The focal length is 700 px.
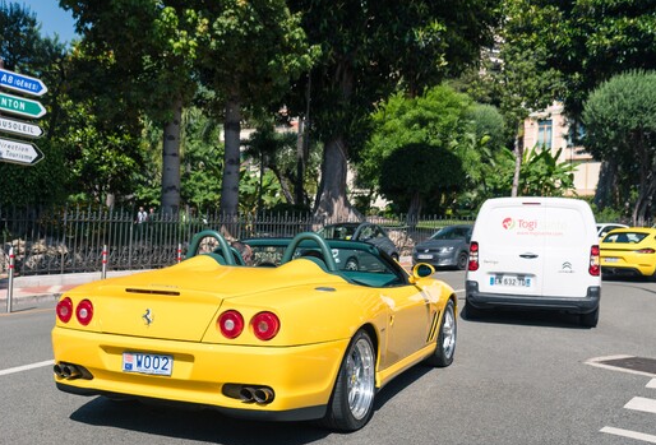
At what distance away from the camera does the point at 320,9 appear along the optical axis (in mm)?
22108

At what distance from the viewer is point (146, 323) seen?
4267 millimetres

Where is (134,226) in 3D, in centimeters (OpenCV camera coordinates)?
(-505, 10, 1812)

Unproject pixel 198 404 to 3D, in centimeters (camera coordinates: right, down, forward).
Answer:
(-76, 107, 409)

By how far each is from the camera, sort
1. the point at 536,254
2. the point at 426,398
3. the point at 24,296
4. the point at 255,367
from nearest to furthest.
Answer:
1. the point at 255,367
2. the point at 426,398
3. the point at 536,254
4. the point at 24,296

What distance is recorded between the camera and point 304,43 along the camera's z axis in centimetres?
2058

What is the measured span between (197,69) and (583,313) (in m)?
15.1

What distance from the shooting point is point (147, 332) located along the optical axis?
425 centimetres

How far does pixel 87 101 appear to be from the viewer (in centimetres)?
2388

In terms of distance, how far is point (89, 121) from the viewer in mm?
28293

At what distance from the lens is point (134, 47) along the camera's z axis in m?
19.7

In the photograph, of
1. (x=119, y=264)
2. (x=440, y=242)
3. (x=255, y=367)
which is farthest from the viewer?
(x=440, y=242)

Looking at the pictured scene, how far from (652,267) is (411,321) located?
44.9ft

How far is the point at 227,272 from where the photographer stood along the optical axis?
513cm

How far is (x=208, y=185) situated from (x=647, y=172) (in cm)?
2429

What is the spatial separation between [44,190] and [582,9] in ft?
101

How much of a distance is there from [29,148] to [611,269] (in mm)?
13925

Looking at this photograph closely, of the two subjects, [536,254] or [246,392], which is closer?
[246,392]

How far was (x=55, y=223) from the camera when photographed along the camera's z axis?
16.7 meters

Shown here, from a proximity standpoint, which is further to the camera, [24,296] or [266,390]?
[24,296]

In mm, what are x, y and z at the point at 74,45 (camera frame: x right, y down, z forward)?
(-9817, -6873, 26758)

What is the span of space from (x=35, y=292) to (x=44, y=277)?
192cm

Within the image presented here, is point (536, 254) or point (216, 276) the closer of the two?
point (216, 276)
